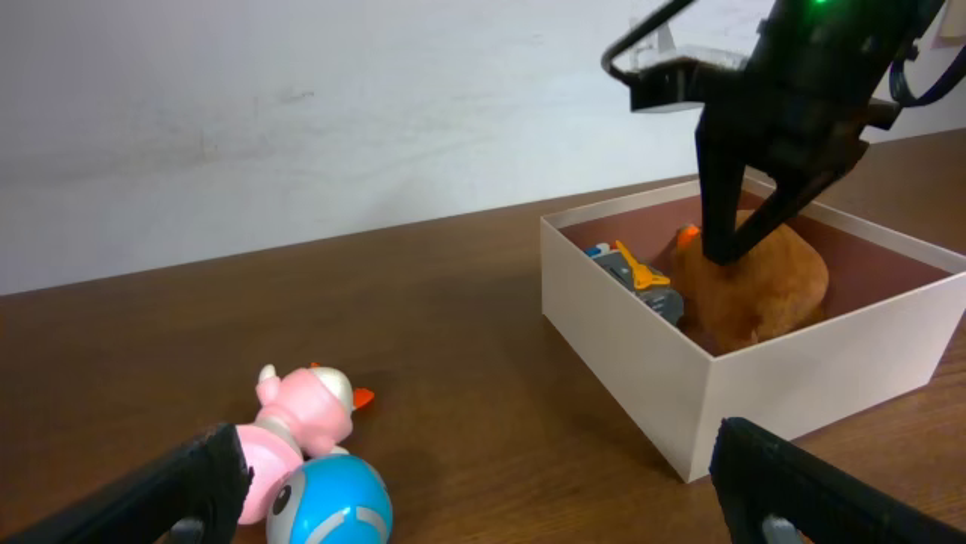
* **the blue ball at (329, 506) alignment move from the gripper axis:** 2.7 inches to the left and 4.7 inches down
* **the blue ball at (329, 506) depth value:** 8.7 inches
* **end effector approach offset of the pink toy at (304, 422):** 6.2 inches
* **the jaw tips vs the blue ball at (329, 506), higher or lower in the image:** higher
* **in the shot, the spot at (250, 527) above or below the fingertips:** below
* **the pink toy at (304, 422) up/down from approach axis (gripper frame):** 5.5 inches down
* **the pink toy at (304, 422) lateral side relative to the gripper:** left
